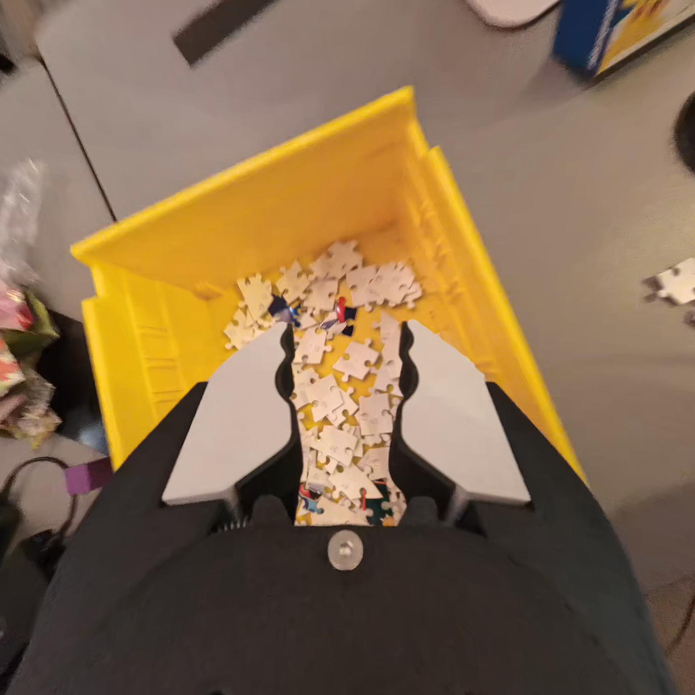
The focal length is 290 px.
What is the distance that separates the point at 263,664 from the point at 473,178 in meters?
0.289

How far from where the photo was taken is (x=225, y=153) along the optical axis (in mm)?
281

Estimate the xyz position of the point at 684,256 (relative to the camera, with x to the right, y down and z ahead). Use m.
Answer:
(0.237, -0.064, 0.205)

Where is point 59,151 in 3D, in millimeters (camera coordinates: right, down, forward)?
(-317, -216, 321)

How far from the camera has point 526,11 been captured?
0.233 metres

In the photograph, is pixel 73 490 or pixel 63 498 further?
pixel 63 498

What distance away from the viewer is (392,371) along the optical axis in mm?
228

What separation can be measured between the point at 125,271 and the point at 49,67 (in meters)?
0.347

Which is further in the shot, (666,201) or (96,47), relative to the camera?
(96,47)

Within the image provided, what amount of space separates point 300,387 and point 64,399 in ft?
0.855

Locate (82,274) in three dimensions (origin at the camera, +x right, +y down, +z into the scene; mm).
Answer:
(-276, -76, 303)

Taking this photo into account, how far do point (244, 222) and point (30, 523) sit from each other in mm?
384

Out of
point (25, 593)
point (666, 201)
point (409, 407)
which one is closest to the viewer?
point (409, 407)

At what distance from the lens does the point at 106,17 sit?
1.046ft

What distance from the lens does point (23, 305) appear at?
293mm

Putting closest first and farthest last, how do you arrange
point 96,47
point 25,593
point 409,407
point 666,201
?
point 409,407, point 666,201, point 25,593, point 96,47

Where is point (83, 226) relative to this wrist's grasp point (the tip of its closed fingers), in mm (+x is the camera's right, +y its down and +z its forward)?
(-278, -117, 164)

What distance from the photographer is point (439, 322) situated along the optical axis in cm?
21.3

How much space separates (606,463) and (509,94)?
29.2 centimetres

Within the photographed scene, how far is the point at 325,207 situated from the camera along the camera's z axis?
201mm

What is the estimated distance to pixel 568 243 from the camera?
22.0cm

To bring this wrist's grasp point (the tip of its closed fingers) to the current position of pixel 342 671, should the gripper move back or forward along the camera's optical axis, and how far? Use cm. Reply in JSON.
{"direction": "back", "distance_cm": 10.5}

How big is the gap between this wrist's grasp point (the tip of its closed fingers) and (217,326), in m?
0.169

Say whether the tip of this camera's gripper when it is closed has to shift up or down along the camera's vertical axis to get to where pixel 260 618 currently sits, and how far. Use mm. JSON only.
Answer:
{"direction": "down", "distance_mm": 49}

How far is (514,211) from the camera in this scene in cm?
22.8

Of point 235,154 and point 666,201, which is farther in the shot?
point 235,154

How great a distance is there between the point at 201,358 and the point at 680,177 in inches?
15.00
